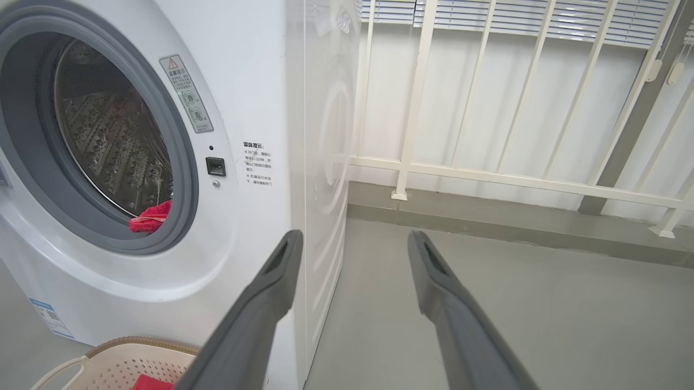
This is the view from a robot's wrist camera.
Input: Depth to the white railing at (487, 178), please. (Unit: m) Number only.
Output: 1.073
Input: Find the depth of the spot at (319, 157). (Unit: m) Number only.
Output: 0.385
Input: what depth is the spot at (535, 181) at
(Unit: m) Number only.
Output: 1.059
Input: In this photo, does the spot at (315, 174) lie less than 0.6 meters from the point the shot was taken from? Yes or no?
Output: Yes.
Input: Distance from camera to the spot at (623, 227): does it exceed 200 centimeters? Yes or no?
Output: No.
